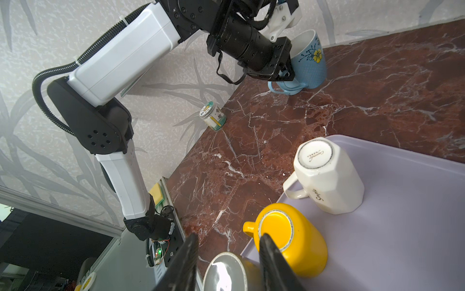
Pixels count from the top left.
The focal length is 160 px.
Prompt: Is the white mug at <325, 179>'s center x pixel coordinate less than the base-up grey mug at <231, 273>'s? Answer in JSON.
Response: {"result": "no"}

Prompt: Where would you grab the white mug at <325, 179>, its right or left side, to pull it out toward the nearest side edge of the image? Answer in JSON.
Response: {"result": "right"}

